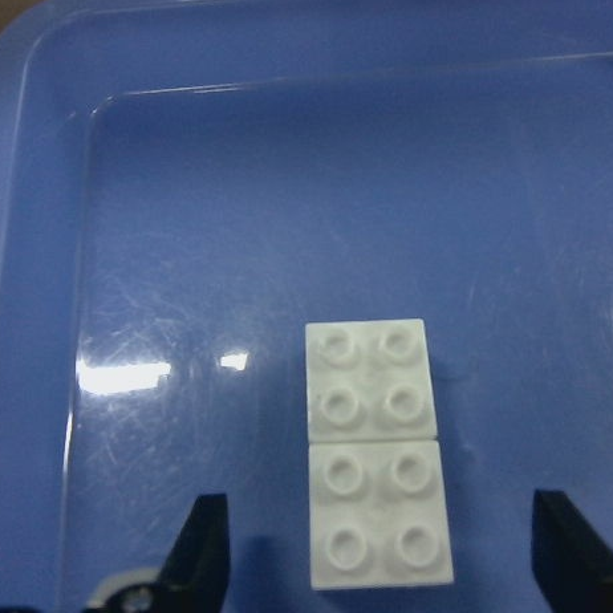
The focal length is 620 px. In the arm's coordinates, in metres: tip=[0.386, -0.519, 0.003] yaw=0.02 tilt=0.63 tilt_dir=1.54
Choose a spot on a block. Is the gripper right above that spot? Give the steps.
Block: pixel (378, 523)
Spot straight below the gripper: (378, 516)
Gap right in the picture ~ -0.002 m
Gap up in the picture ~ -0.005 m
Picture right, in the arm's axes = (cos(yaw), sin(yaw)) = (cos(0.02), sin(0.02)) = (1.000, 0.020)
Picture up, in the arm's axes = (-sin(yaw), cos(yaw)) = (-0.020, 1.000)
Move = gap right * picture right + gap up * picture up = -0.002 * (1.000, 0.020) + (-0.005) * (-0.020, 1.000) = (-0.002, -0.005) m
New position = tip + move = (0.386, -0.519) + (-0.002, -0.005) = (0.384, -0.524) m
Distance to move = sqrt((-0.002)**2 + (-0.005)**2) = 0.005 m
Lined up (within 0.02 m)? 0.005 < 0.02, so yes
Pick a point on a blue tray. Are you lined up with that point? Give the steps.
Blue tray: pixel (214, 165)
Spot straight below the gripper: (378, 516)
Gap right in the picture ~ -0.052 m
Gap up in the picture ~ 0.116 m
Picture right, in the arm's axes = (cos(yaw), sin(yaw)) = (cos(0.02), sin(0.02)) = (1.000, 0.020)
Picture up, in the arm's axes = (-sin(yaw), cos(yaw)) = (-0.020, 1.000)
Move = gap right * picture right + gap up * picture up = -0.052 * (1.000, 0.020) + 0.116 * (-0.020, 1.000) = (-0.054, 0.115) m
New position = tip + move = (0.386, -0.519) + (-0.054, 0.115) = (0.332, -0.404) m
Distance to move = sqrt((-0.054)**2 + 0.115**2) = 0.127 m
Lined up (within 0.02 m)? 0.127 >= 0.02, so no
